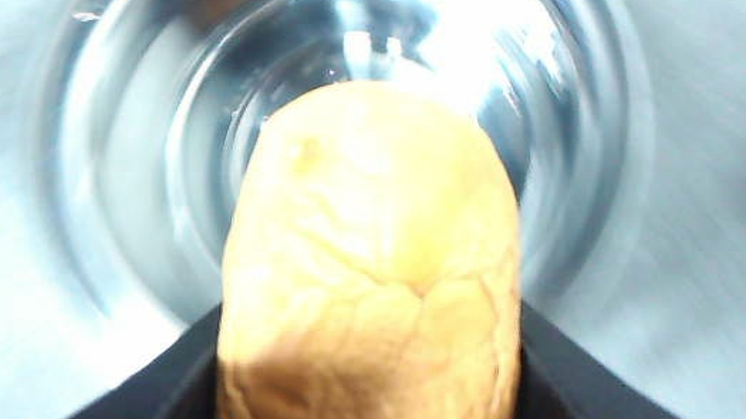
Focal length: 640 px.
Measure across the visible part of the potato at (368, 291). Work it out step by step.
Physical size ≈ 4.6 cm
Opposite edges: (222, 291), (519, 291)
Apparent size = 519 − 222 = 297 px
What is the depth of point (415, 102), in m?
0.107
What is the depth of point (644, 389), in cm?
34.0
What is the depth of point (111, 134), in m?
0.286
